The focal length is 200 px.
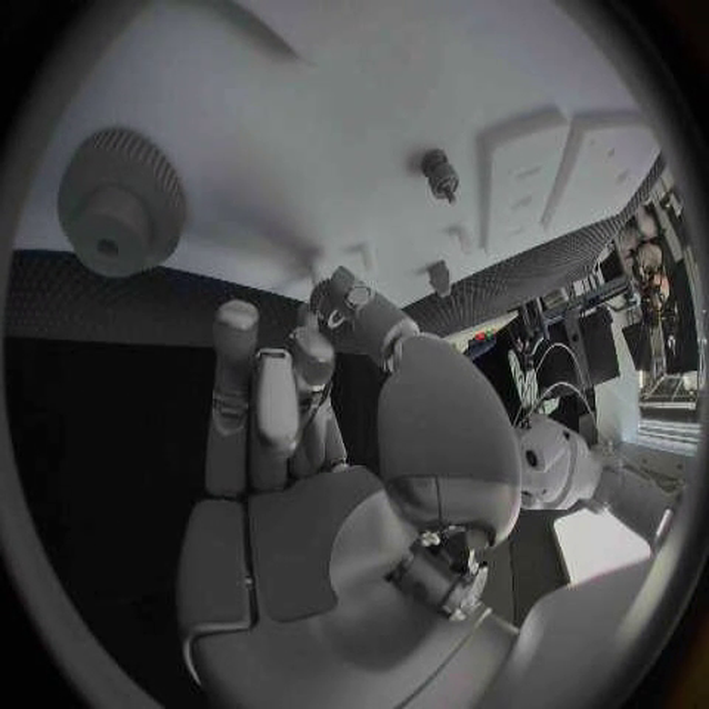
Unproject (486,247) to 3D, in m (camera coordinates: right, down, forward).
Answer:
(0.124, -0.076, 0.143)

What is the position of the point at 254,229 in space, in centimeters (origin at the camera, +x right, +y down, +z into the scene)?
(-5.0, -5.2, 9.0)

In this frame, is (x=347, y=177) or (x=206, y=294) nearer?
(x=347, y=177)

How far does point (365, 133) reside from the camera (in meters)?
0.06

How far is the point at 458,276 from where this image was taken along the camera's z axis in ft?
0.68

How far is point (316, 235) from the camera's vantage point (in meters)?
0.11

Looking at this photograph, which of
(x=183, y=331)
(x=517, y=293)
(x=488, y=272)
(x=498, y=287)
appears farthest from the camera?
(x=517, y=293)

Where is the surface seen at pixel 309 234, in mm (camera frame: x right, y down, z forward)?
(-23, -55, 106)

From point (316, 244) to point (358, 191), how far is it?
4.0cm

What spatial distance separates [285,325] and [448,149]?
0.21 meters

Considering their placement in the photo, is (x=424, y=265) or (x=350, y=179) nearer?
(x=350, y=179)

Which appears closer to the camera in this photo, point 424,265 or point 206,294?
point 206,294

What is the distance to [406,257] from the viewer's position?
154 millimetres

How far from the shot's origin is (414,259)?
6.22 inches

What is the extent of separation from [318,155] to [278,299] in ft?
0.39

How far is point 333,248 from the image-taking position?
4.88 inches

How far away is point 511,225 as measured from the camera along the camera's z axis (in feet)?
0.38

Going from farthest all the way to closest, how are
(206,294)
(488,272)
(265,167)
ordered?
(488,272) → (206,294) → (265,167)

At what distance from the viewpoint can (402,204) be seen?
0.10 m

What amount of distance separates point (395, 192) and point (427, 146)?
1.06 inches

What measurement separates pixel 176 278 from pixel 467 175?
18.4 cm

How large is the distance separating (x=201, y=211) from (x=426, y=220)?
129 mm

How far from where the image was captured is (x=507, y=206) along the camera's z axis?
0.10m
